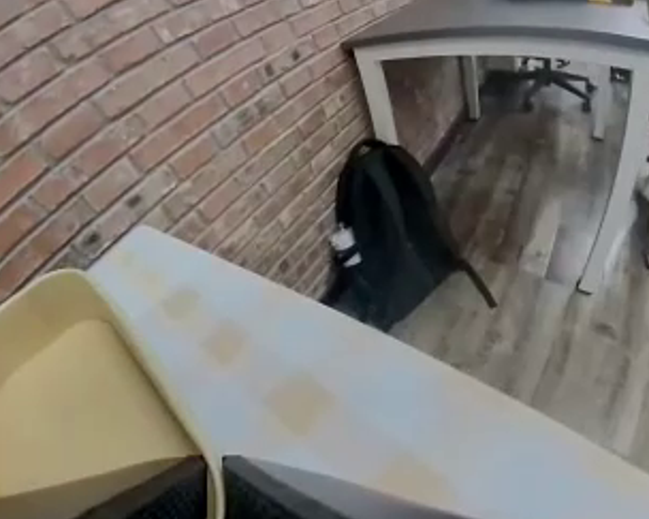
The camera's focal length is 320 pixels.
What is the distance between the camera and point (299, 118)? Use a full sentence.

The camera depth at point (299, 118) is 33.5 inches.

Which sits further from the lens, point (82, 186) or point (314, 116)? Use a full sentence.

In terms of distance to the camera, between point (314, 116) and point (82, 186) the larger belongs to point (314, 116).

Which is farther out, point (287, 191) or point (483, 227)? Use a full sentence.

Of the pair point (287, 191) and point (483, 227), the one farther out is point (483, 227).

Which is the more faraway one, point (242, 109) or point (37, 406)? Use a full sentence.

Seen from the camera, of point (242, 109) and point (37, 406) the further one is point (242, 109).

